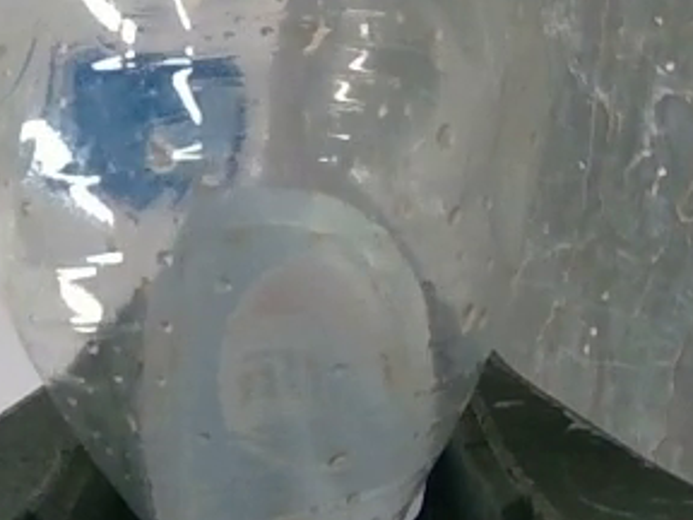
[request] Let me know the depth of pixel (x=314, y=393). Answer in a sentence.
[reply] The distance from the camera to pixel (x=314, y=393) is 8.7 centimetres.
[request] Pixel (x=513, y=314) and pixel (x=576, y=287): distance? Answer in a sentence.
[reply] The estimated distance from pixel (x=576, y=287) to pixel (x=513, y=314) is 4.4 centimetres.
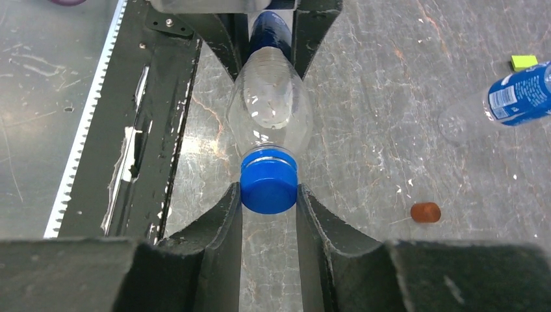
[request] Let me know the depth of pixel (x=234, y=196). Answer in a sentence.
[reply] The distance from the camera to pixel (x=234, y=196) is 12.0 centimetres.
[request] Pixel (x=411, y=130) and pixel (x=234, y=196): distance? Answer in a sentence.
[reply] The estimated distance from pixel (x=234, y=196) to pixel (x=411, y=130) is 42.1 centimetres.
